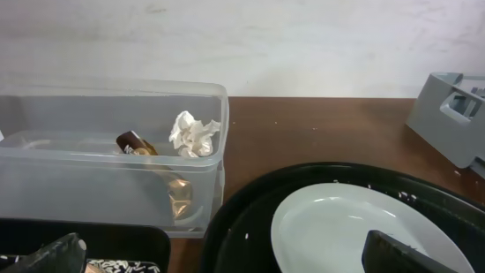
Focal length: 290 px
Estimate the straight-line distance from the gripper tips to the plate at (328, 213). Around 28.0 cm, I'd say.
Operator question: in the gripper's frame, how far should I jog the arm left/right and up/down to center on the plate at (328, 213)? It's 12.2 cm right and 15.0 cm down in the gripper's frame.
